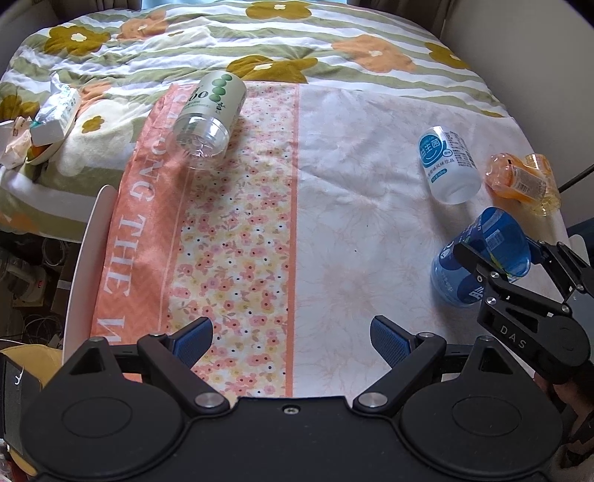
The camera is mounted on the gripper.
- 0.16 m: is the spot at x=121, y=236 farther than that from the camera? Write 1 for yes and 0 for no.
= 1
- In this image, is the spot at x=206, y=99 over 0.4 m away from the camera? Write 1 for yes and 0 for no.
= 0
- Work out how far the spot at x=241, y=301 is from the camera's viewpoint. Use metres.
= 0.229
